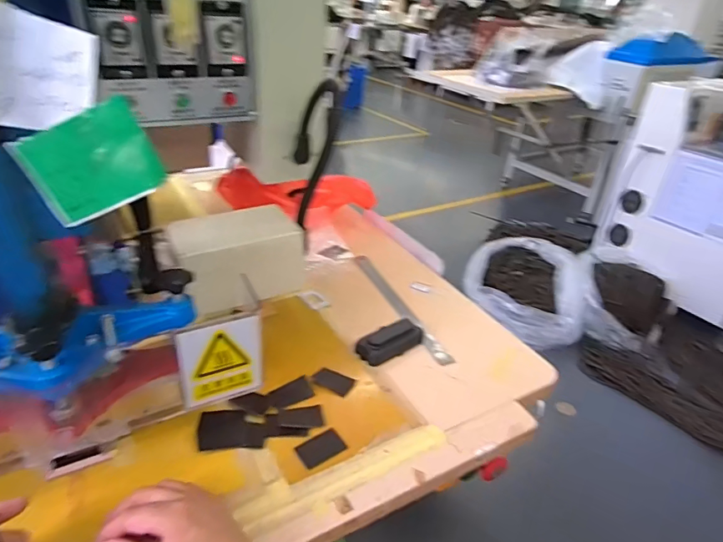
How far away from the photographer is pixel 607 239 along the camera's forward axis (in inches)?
91.63

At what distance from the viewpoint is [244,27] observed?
60.3 cm

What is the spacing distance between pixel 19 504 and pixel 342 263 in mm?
595

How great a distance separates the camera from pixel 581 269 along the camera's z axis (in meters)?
2.046

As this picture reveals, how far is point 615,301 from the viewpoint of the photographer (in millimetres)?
2086

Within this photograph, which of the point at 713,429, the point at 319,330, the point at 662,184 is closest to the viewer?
the point at 319,330

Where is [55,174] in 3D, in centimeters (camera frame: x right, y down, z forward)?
(-21.5, -6.7, 32.9)

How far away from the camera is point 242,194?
36.49 inches

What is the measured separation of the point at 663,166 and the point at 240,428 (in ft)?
7.237

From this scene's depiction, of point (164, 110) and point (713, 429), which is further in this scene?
point (713, 429)

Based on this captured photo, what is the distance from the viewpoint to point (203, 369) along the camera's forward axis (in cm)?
48.3

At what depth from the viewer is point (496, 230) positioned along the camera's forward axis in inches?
105.73

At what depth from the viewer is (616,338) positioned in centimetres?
196.3

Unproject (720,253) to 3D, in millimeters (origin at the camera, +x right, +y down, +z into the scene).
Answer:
(1480, -72, 1933)

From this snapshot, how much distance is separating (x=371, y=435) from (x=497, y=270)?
1804 millimetres

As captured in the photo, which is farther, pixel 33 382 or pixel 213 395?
pixel 213 395

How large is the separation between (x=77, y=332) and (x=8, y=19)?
0.270 metres

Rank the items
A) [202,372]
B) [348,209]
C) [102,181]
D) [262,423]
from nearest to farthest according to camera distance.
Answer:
[102,181] → [202,372] → [262,423] → [348,209]

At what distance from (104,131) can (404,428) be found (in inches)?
17.64

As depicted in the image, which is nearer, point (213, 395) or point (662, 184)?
point (213, 395)

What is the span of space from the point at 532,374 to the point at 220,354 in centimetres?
44.9

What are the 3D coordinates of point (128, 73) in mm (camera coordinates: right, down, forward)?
(-282, -239, 567)

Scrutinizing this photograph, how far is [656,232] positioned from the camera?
214.7cm
